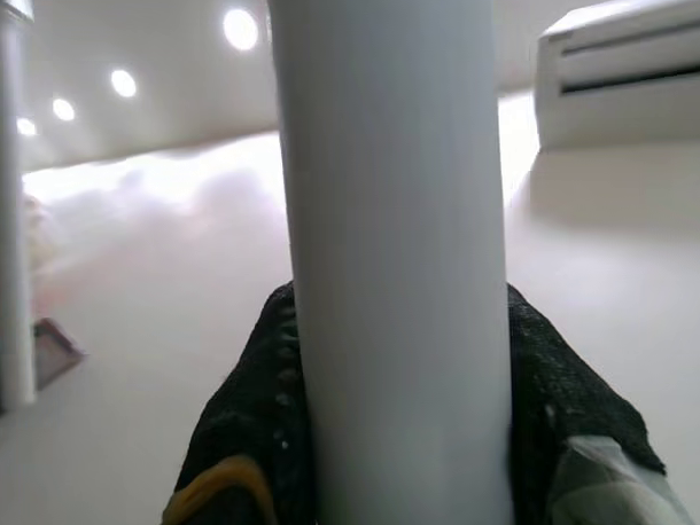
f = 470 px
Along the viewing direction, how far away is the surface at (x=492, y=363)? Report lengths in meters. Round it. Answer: 0.06 meters
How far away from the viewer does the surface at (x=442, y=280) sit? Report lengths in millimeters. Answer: 57 millimeters
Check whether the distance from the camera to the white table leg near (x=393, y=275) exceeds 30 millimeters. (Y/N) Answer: Y
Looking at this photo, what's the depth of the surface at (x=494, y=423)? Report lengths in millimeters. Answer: 62 millimeters
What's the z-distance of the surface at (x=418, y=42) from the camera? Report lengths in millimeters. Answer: 54 millimeters
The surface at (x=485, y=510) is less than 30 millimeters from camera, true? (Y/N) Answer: N
